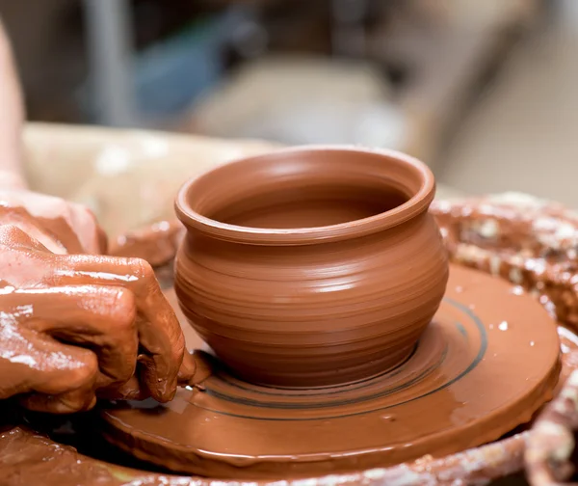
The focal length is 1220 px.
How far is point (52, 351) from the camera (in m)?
0.565
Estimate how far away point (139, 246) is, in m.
0.830
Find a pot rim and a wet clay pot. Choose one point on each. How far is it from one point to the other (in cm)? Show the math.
Pot rim: at (313, 231), depth: about 61.0 cm
Wet clay pot: at (310, 263), depth: about 62.0 cm
Offset across the image: about 1.6 cm
Depth offset = 62.0 - 61.0 = 1.0 cm
Total distance = sqrt(offset across the image^2 + depth offset^2) = sqrt(1.6^2 + 1.0^2) = 1.9 cm
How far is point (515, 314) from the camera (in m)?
0.701
